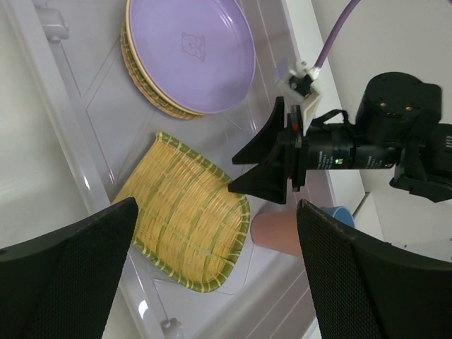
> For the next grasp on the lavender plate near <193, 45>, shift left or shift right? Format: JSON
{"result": "left"}
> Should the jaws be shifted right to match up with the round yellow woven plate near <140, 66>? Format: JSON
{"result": false}
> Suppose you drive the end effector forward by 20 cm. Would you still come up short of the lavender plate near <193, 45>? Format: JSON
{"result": true}
